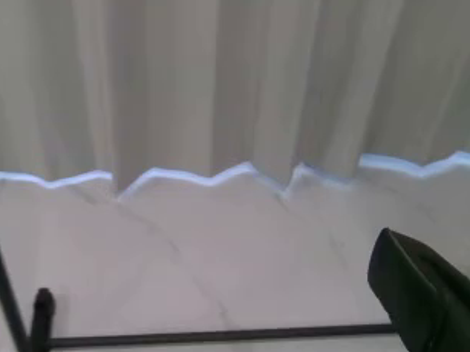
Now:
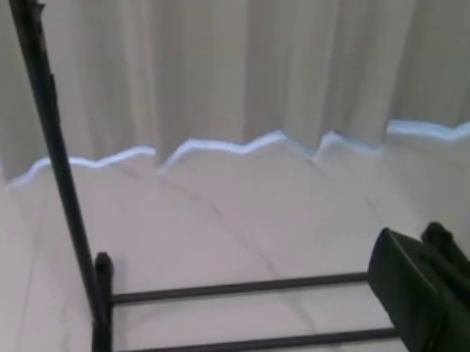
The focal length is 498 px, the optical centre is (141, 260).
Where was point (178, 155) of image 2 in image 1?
[140, 183]
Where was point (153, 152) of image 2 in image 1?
[111, 177]
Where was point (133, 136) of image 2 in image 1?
[93, 158]
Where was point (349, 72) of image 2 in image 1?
[323, 105]
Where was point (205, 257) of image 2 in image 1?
[156, 298]
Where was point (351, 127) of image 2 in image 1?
[323, 161]
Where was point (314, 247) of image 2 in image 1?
[273, 293]
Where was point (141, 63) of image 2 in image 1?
[102, 83]
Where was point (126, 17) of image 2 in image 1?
[86, 33]
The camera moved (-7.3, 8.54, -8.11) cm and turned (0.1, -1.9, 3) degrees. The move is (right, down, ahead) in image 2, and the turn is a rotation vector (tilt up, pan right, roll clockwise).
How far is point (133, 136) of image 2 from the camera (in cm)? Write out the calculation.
Same point in image 1: (93, 158)
Lens distortion: small
With the camera's turn undone = (93, 158) rotated by (-0.1, 1.9, -3) degrees = (104, 161)
Parallax in x = 104 - 133 = -29 px
Pixels from centre = 104 - 141 = -37 px
Depth = (focal length × move right - pixels from centre × move ahead) / parallax = (498 × (-7.3) - (-37) × (-8.11)) / (-29) = (-3635.4 - 300.07) / (-29) = -3935.47 / (-29) = 135.7 cm
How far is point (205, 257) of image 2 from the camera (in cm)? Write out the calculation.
Same point in image 1: (156, 298)
Lens distortion: small
With the camera's turn undone = (156, 298) rotated by (-0.1, 1.9, -3) degrees = (175, 298)
Parallax in y = 298 - 257 = 41 px
Pixels from centre = 298 - 260 = 38 px
Depth = (focal length × move down - pixels from centre × move ahead) / parallax = (498 × 8.54 - 38 × (-8.11)) / 41 = (4252.92 - (-308.18)) / 41 = 4561.1 / 41 = 111.2 cm
